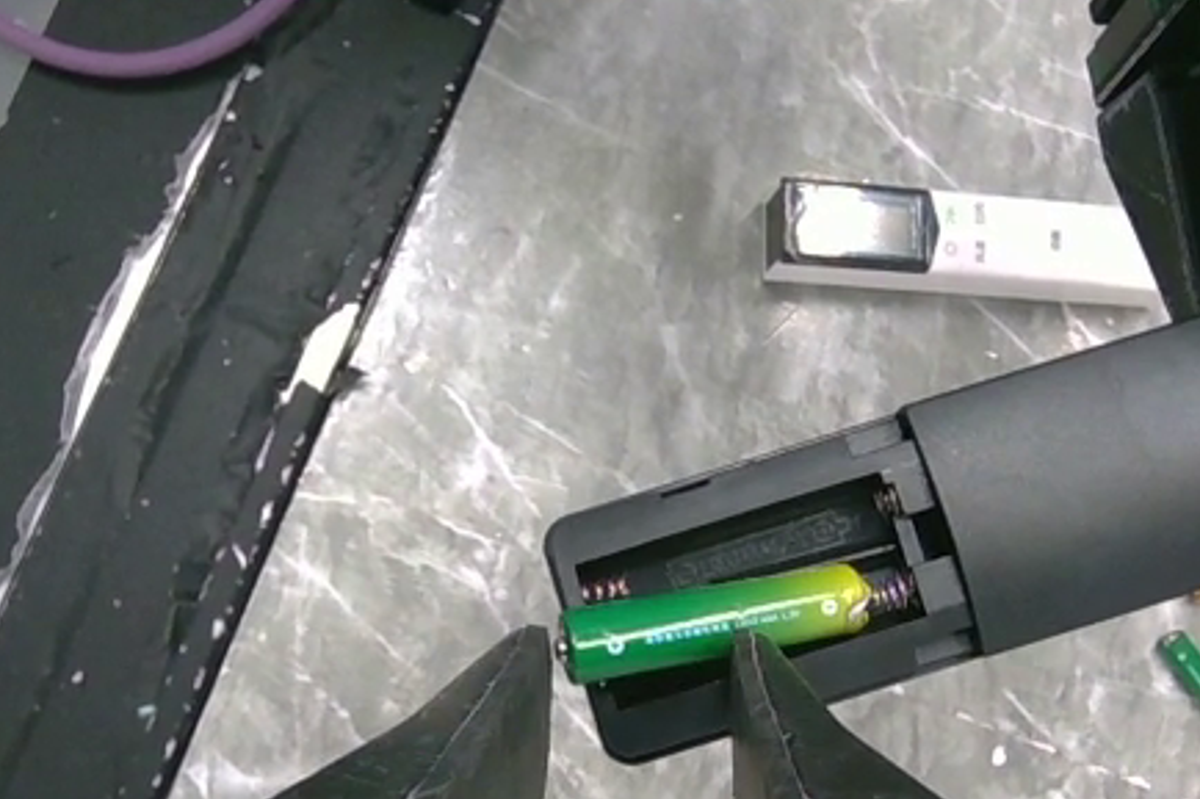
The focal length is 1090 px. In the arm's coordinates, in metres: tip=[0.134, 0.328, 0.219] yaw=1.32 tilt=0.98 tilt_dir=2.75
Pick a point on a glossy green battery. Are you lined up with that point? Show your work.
Glossy green battery: pixel (631, 637)
Spot straight below the gripper: (633, 663)
Gap right in the picture ≈ -0.001 m
Gap up in the picture ≈ 0.004 m
Picture right, in the arm's axes = (cos(yaw), sin(yaw)) = (cos(1.32), sin(1.32)) = (0.248, 0.969)
Picture up, in the arm's axes = (-sin(yaw), cos(yaw)) = (-0.969, 0.248)
Move = gap right · picture right + gap up · picture up = -0.001 · (0.248, 0.969) + 0.004 · (-0.969, 0.248) = (-0.004, 0.000) m
Goal = tip + move = (0.134, 0.328) + (-0.004, 0.000) = (0.130, 0.328) m
Distance to move = √((-0.004)² + 0.000²) = 0.004 m
Lined up (within 0.02 m)? 0.004 < 0.02, so yes
